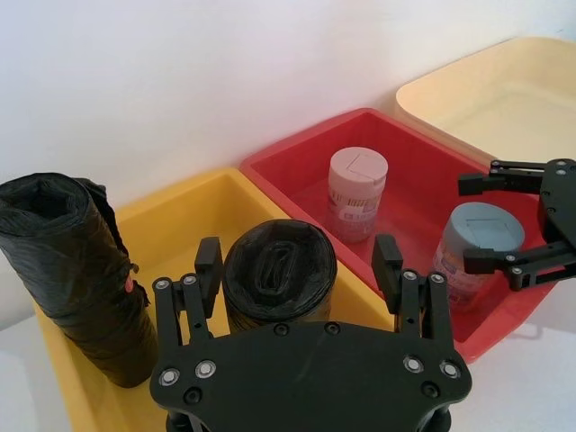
open gripper how much for the pink-lidded jar seen at (x=358, y=168)? Roughly is fine.
=> 5 cm
What is the distance between the camera and the pink-lidded jar seen at (x=358, y=168)? Roughly is fine.
=> 30 cm
Can u tell how long the pink-lidded jar seen at (x=358, y=168) is
Roughly is fine.
=> 9 cm
Guess how far the garbage bag seen at (x=60, y=240) is from the lens. Roughly is fine.
=> 15 cm
